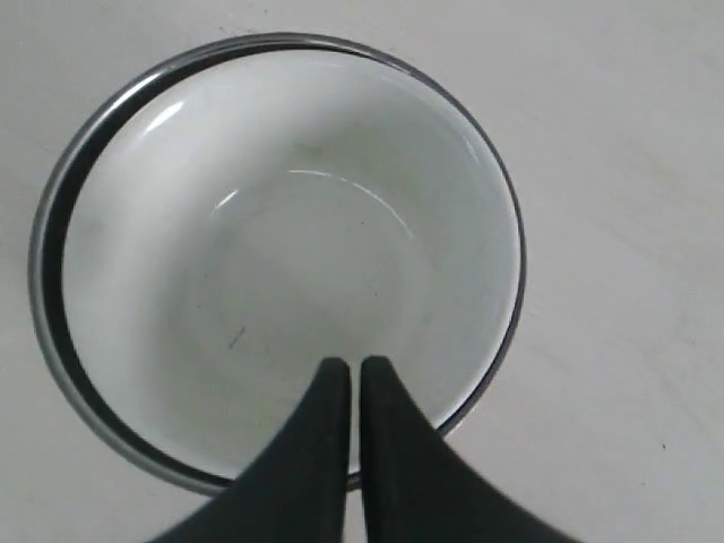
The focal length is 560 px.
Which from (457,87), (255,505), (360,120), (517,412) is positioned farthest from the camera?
(457,87)

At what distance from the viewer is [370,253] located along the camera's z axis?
0.21 metres

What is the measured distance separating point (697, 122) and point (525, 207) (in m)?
0.10

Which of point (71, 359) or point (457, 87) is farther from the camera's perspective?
point (457, 87)

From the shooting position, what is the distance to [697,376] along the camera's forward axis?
227 mm

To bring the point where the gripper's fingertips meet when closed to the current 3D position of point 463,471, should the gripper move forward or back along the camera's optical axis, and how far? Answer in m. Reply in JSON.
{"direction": "back", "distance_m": 0.045}

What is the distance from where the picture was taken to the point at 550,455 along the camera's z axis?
8.42 inches

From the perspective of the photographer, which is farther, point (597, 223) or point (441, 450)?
point (597, 223)

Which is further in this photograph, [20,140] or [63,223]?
[20,140]

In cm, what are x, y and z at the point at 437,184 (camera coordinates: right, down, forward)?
(2.5, -2.1, 18.3)

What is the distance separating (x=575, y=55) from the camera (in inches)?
10.98

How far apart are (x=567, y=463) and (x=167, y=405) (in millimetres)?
148

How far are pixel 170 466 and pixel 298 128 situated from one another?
0.11 metres

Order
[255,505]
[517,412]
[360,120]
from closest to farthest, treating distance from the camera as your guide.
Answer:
[255,505]
[360,120]
[517,412]

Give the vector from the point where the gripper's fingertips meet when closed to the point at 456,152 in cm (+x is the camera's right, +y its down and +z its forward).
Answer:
(3.0, -6.1, 4.9)

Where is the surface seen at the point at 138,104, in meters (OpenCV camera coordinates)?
(-0.061, -0.039, 0.154)

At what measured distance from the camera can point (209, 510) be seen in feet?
0.21

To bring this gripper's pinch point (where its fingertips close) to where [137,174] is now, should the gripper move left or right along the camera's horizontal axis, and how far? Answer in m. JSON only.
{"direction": "left", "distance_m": 0.063}

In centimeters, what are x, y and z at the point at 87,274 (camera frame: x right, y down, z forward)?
(-7.6, 0.7, 15.6)

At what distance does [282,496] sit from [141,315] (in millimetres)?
115

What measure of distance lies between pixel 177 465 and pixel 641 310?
19.0cm

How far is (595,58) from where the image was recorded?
0.28 m

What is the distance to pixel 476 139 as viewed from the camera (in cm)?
16.4

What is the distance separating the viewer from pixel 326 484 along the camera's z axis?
0.234ft

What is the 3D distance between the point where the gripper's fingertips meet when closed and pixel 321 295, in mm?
93

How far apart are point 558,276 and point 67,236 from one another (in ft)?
0.61

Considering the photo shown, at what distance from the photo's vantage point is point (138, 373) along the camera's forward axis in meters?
0.16
